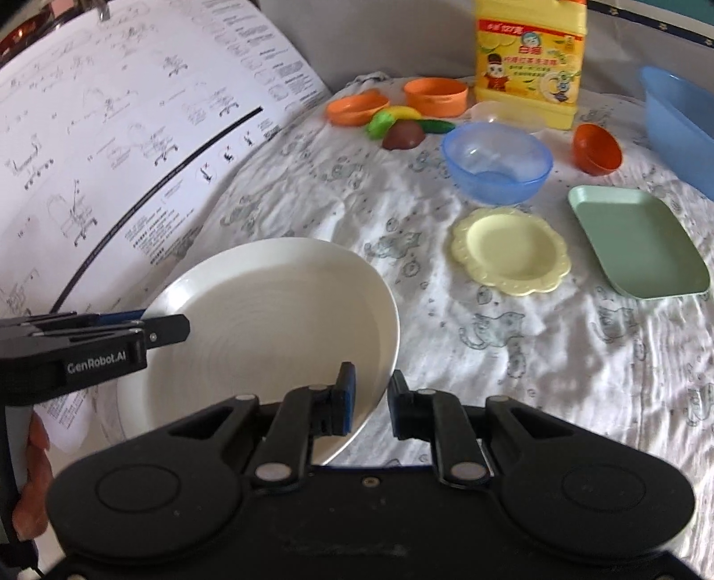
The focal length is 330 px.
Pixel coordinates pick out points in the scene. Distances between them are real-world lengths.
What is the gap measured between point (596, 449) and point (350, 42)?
2.362ft

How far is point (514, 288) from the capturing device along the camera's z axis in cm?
22.3

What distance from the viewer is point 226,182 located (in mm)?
419

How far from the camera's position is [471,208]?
0.938 ft

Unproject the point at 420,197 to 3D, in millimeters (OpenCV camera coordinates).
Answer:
(48, -92, 303)

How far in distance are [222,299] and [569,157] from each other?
39.6 cm

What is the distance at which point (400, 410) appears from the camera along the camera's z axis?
99mm

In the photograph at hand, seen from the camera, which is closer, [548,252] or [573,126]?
[548,252]

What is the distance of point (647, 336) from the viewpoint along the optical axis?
0.603 feet

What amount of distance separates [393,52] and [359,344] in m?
0.598

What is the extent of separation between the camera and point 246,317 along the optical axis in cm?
19.8

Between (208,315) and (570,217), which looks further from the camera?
(570,217)

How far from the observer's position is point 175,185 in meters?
0.370

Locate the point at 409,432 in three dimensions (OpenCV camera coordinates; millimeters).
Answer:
(12, 44, 98)

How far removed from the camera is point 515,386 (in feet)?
0.613

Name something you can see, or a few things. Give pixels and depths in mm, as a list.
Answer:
- yellow scalloped plate (511,250): 251 mm
- cat-print cloth (513,357): 198 mm

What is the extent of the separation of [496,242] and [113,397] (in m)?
0.365

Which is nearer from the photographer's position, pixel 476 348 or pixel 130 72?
pixel 476 348
